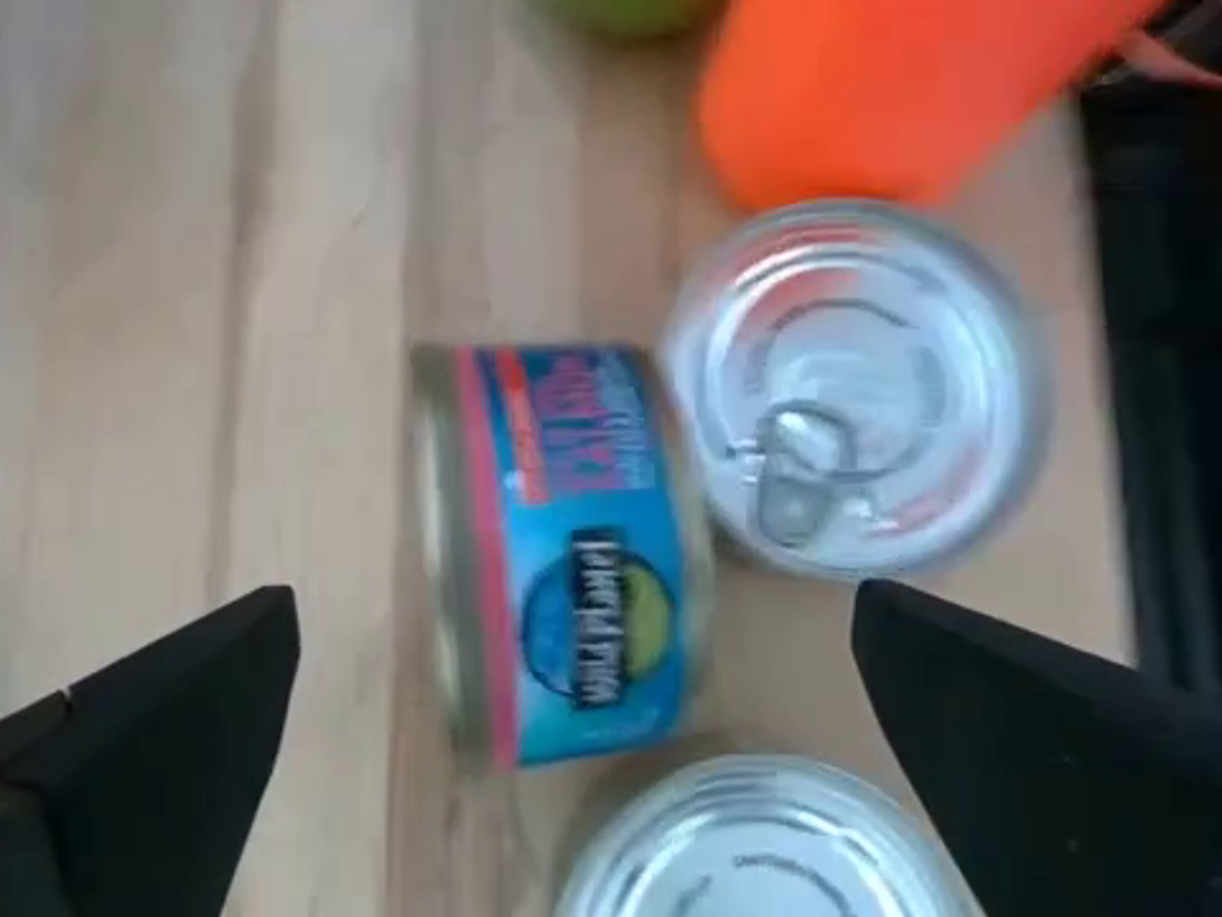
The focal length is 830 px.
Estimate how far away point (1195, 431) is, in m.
0.21
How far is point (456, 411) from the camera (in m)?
0.15
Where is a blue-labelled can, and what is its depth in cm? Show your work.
Location: (568, 587)
Opposite edges: (550, 344), (578, 758)
Size in the image = √((578 − 550)² + (758 − 344)²) = 415 px
True size ≈ 7.7 cm
Depth = focal length × true size / size in the image = 830 × 7.7 / 415 = 15.4 cm
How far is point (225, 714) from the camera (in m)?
0.09
